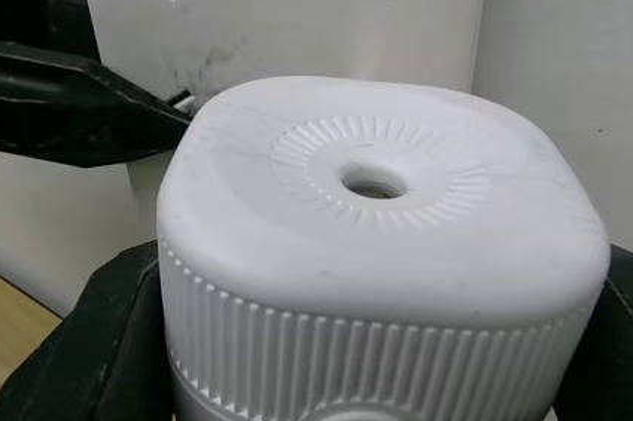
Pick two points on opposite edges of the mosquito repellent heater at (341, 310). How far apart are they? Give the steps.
True span ≈ 5.1 cm
Edge pixels: (164, 310), (593, 310)
Span in pixels = 593 - 164 = 429 px
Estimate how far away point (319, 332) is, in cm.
6.1
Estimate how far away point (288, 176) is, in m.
0.076
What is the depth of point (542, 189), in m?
0.076
